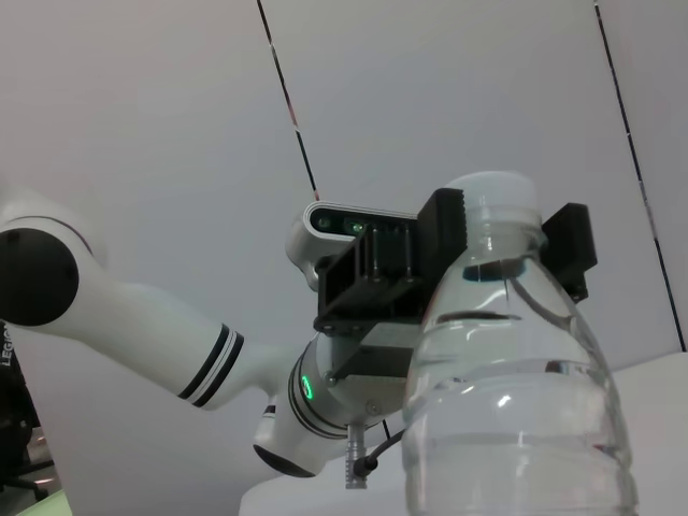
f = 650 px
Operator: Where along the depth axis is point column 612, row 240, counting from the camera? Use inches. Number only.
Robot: 32.8
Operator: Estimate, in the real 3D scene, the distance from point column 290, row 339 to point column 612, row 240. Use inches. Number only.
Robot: 16.8
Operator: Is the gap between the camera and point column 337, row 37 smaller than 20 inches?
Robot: nope
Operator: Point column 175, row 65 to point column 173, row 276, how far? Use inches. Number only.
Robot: 10.0
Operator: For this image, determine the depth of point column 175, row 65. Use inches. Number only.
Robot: 30.7
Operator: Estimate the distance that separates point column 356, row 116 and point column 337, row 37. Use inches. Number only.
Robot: 3.8
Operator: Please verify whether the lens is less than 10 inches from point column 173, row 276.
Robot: nope
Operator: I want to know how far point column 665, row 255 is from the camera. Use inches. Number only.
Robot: 32.7
